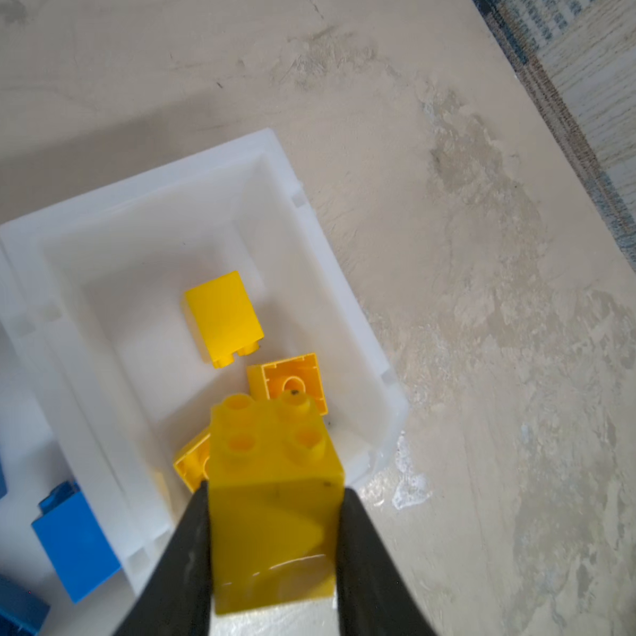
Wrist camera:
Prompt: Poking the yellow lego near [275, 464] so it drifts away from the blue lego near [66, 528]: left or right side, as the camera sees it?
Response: left

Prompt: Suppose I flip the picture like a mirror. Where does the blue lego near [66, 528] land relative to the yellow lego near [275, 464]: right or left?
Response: right

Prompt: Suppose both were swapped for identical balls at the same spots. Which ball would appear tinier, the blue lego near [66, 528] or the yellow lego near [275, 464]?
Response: the blue lego

